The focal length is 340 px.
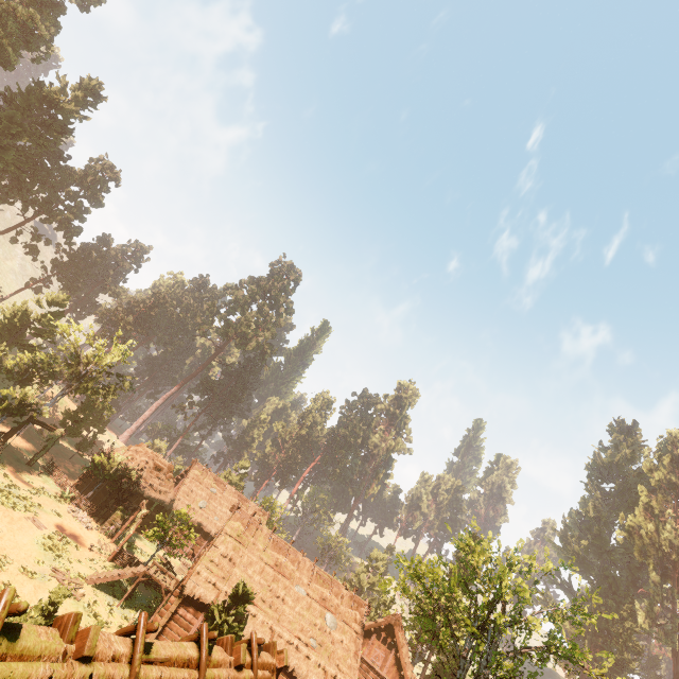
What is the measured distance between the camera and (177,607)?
20047 millimetres

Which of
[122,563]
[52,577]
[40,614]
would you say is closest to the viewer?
[40,614]

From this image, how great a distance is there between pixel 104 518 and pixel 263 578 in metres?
18.8

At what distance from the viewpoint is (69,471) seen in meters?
38.0

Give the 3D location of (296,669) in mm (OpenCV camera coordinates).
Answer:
(-2529, 19454, 19984)

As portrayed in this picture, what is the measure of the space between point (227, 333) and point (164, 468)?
123 feet

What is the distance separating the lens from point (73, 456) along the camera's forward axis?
43500 millimetres

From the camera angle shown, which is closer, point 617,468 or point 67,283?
point 67,283

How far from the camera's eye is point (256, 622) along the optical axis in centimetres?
2062

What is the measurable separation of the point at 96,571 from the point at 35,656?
24.1 metres

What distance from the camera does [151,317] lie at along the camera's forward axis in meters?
69.5

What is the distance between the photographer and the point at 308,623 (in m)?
22.3

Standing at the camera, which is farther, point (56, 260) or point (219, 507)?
point (56, 260)

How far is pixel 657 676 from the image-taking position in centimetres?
6475

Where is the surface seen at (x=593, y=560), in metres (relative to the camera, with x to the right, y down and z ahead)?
(53.42, 46.51, 71.38)

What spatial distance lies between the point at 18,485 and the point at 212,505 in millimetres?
19214

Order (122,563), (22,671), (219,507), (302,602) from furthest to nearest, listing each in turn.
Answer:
(219,507) > (122,563) > (302,602) > (22,671)

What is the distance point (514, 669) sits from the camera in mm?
21750

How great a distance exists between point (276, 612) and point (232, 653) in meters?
17.9

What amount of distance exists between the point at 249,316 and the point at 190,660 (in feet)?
233

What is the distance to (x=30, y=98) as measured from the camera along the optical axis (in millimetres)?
42812

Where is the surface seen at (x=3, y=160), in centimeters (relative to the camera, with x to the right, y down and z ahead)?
(-4253, -2264, 4300)

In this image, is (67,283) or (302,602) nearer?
(302,602)
